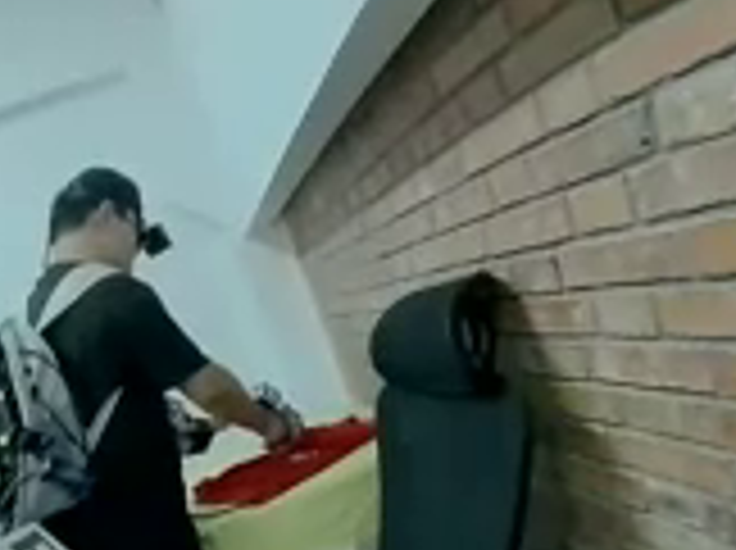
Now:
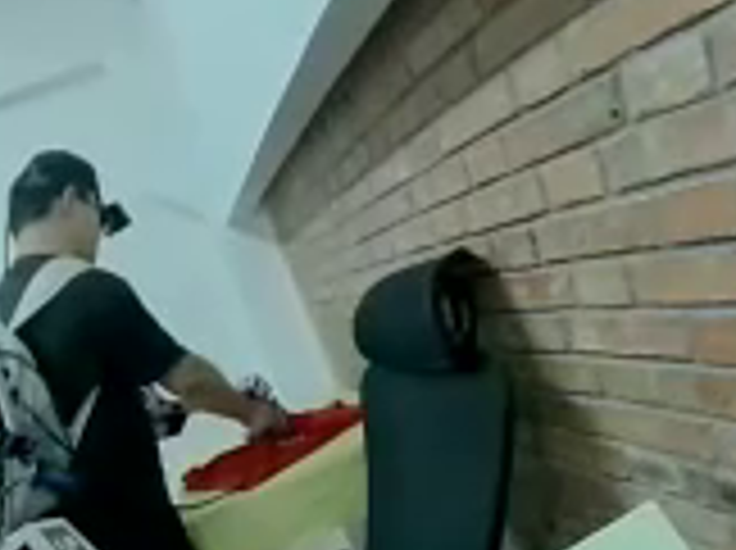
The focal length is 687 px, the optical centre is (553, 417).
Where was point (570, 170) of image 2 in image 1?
[597, 197]
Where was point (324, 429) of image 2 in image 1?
[338, 445]
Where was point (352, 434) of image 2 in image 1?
[366, 451]
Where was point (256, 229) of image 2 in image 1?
[274, 241]
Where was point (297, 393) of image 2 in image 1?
[311, 406]
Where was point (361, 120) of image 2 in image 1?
[383, 138]
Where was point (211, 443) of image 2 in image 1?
[227, 455]
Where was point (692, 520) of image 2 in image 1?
out of view
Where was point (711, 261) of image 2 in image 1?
out of view
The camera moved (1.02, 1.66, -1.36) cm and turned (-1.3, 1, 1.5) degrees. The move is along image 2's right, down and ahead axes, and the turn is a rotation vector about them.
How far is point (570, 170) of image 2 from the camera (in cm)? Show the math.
Same point in image 1: (597, 197)
Lens distortion: too large to triangulate
Estimated depth ~ 72.5 cm
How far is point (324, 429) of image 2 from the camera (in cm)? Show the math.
Same point in image 1: (338, 445)
Lens distortion: small
Without the rotation = (338, 445) rotated by (1.3, -1, -1.5) degrees = (326, 435)
Shift in y = 435 - 429 = 6 px, too small to triangulate
Estimated depth ~ 167.0 cm
